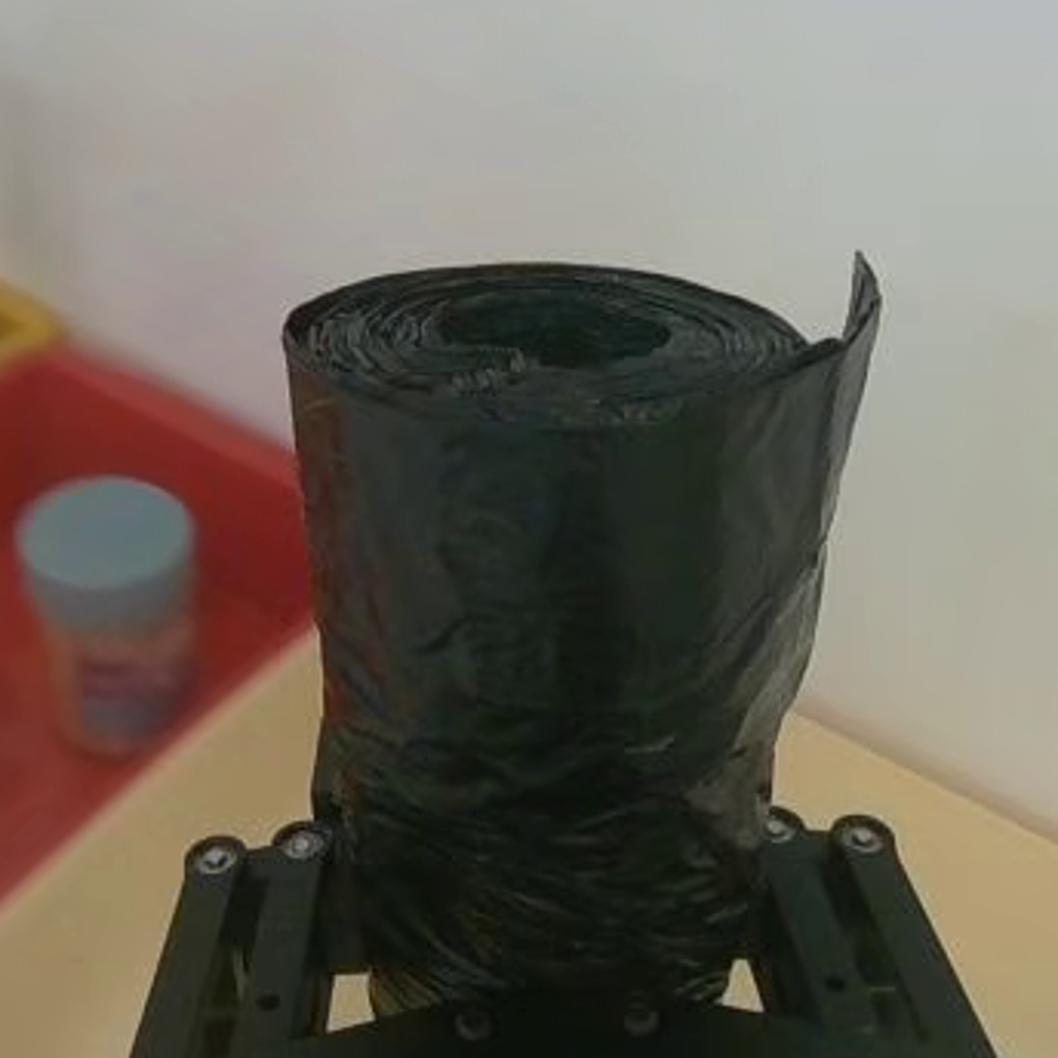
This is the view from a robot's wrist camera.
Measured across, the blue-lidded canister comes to 4.3 centimeters.
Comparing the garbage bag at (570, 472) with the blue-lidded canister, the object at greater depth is the blue-lidded canister.
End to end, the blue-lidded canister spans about 8.7 centimeters.
